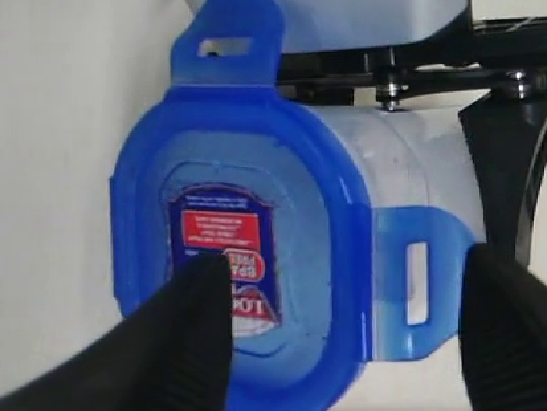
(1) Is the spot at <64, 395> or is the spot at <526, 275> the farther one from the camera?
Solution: the spot at <526, 275>
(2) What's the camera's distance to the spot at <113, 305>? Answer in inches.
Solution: 12.1 inches
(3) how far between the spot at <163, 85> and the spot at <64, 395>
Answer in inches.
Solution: 9.6 inches
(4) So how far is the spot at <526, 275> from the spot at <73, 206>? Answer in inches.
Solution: 9.2 inches
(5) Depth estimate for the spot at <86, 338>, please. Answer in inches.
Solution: 12.1 inches
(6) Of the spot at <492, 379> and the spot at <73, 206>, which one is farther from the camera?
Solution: the spot at <73, 206>
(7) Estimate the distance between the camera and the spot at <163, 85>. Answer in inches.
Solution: 11.9 inches
